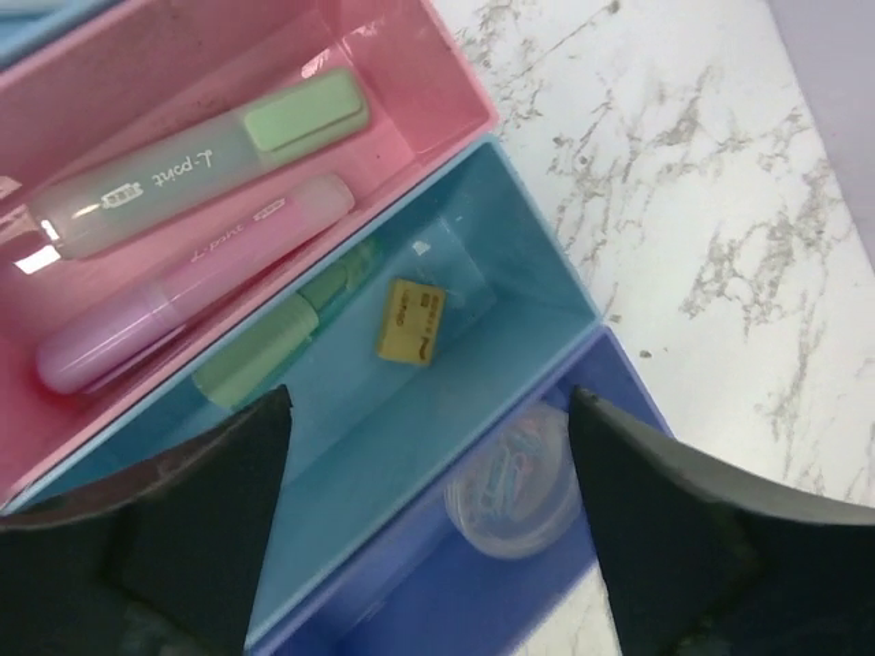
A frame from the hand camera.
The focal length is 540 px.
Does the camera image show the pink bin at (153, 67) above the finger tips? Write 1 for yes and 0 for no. 1
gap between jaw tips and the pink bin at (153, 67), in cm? 12.4cm
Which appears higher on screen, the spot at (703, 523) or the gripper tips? the gripper tips
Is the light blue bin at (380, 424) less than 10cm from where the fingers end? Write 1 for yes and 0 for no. 1
